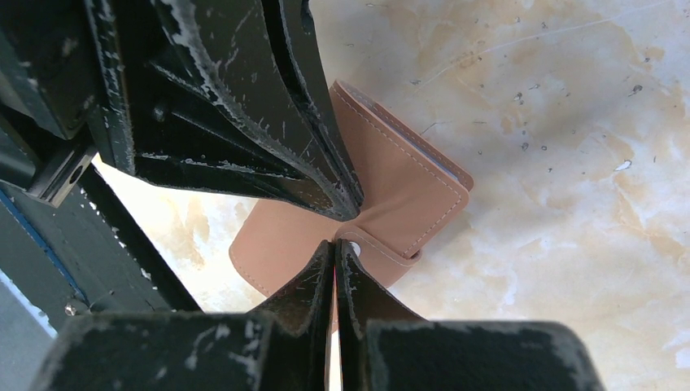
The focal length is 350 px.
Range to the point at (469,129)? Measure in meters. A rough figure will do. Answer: About 0.15 m from the camera.
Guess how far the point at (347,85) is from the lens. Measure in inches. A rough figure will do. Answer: The camera is 6 in from the point at (347,85).
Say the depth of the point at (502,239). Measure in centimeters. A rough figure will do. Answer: Somewhere near 17 cm.
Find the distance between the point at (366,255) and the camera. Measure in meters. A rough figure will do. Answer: Estimated at 0.15 m.
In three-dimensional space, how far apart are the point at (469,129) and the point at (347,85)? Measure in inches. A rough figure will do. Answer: Close to 2 in.
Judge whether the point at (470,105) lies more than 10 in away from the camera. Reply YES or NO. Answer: NO.
